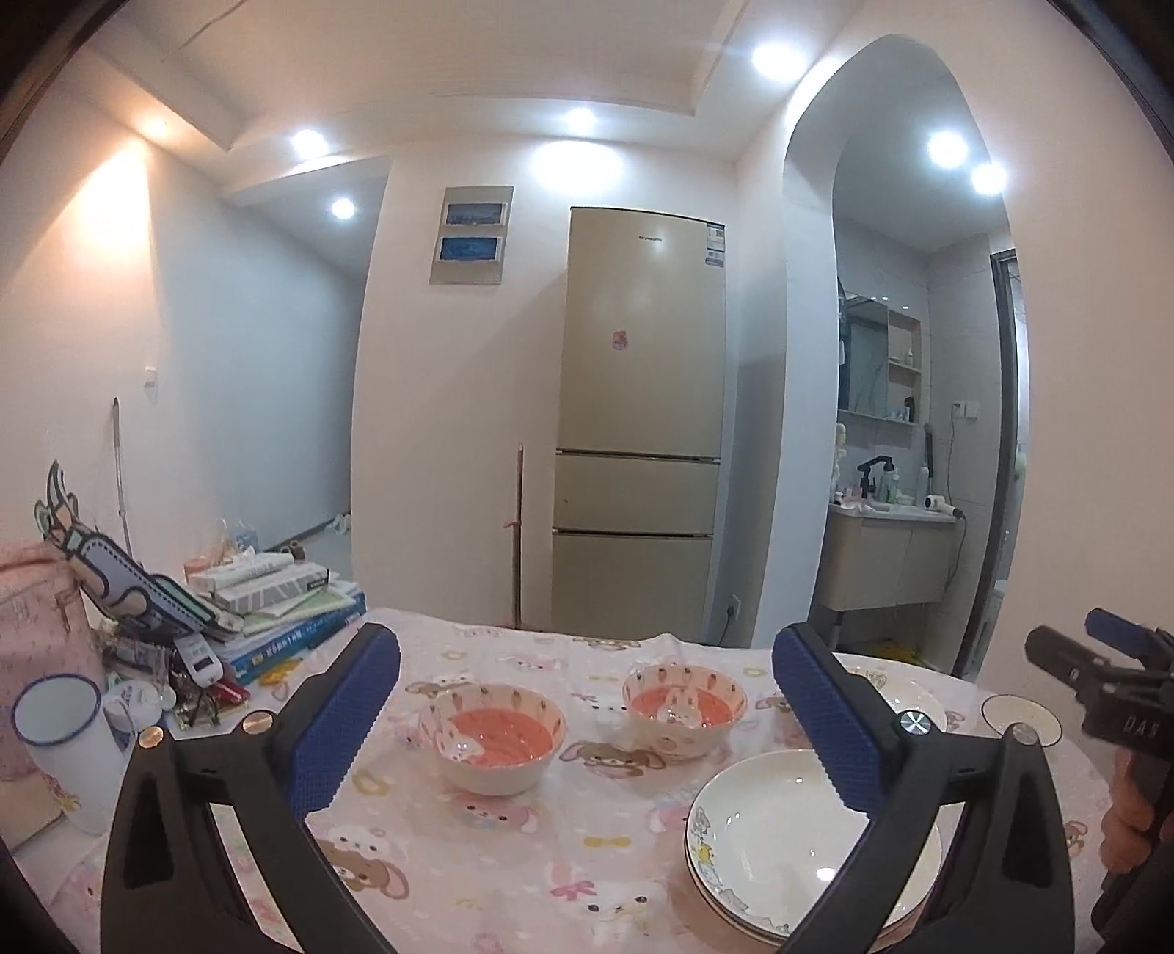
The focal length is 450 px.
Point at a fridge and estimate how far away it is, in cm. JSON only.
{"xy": [637, 459], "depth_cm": 137.9}
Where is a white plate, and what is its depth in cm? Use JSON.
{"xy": [772, 833], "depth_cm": 25.8}
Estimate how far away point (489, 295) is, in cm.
175.3
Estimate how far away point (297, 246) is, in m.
2.53
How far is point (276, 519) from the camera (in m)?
2.80
